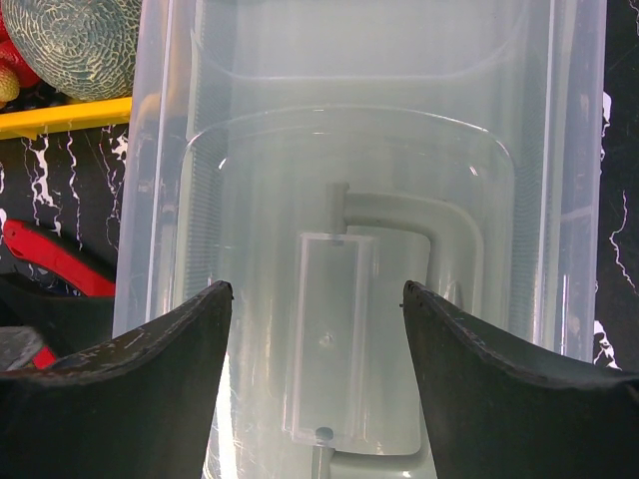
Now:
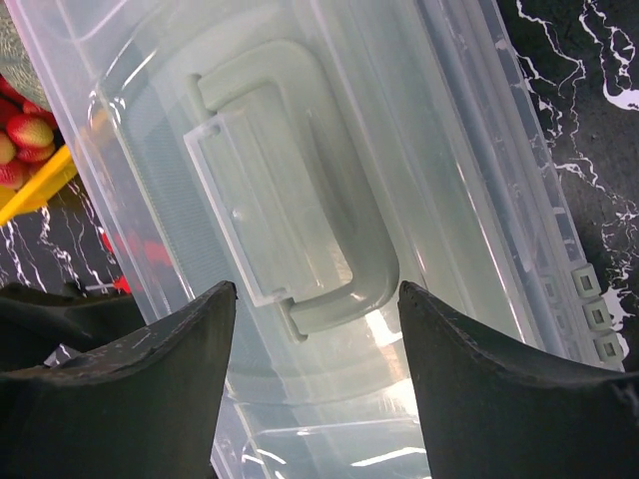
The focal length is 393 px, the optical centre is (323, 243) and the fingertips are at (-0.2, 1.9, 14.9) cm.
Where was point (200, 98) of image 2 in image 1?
[341, 207]
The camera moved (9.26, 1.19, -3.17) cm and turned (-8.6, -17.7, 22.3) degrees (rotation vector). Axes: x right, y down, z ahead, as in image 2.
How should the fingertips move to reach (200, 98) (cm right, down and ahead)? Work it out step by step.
In image 1: (341, 207)
Lens distortion: small
Corrected for the turn = (341, 207) rotated by (8.6, 17.7, -22.3) degrees = (439, 114)
Shift in x = 439 - 200 = 239 px
Pixels from centre = 439 - 323 = 116 px
Depth = (focal length * move right - pixels from centre * move ahead) / shift = (393 * 9.26 - 116 * (-3.17)) / 239 = (3639.18 - (-367.72)) / 239 = 4006.9 / 239 = 16.8 cm
Right of the camera = (x - centre x) * depth / focal length = (200 - 323) * 16.8 / 393 = -5.3 cm
Down from the camera = (y - centre y) * depth / focal length = (98 - 243) * 16.8 / 393 = -6.2 cm
From the fingertips = (right, down, depth) - fingertips = (-5.3, -6.2, 16.8) - (-0.2, 1.9, 14.9) = (-5.1, -8.1, 1.9) cm
If I closed now, would that point be between the fingertips? no
